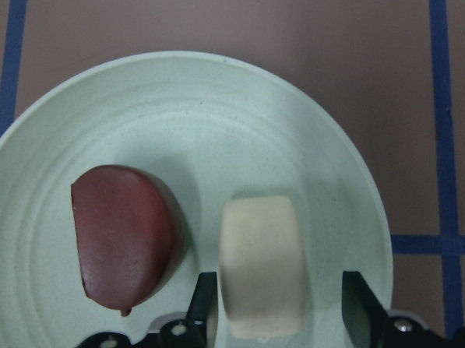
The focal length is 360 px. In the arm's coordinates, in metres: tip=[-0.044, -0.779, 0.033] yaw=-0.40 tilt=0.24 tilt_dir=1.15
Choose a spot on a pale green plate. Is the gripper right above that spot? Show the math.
Pale green plate: at (212, 124)
Where the gripper would land: (279, 291)
Gap right in the picture ~ -0.032 m
Gap up in the picture ~ 0.082 m
Picture right, in the arm's axes = (cos(yaw), sin(yaw)) = (cos(-0.40), sin(-0.40)) = (0.921, -0.389)
Picture up, in the arm's axes = (-sin(yaw), cos(yaw)) = (0.389, 0.921)
Move = gap right * picture right + gap up * picture up = -0.032 * (0.921, -0.389) + 0.082 * (0.389, 0.921) = (0.002, 0.088) m
New position = tip + move = (-0.044, -0.779) + (0.002, 0.088) = (-0.042, -0.691) m
Length of the move = sqrt(0.002**2 + 0.088**2) = 0.088 m
Lined up (within 0.02 m)? 0.088 >= 0.02, so no
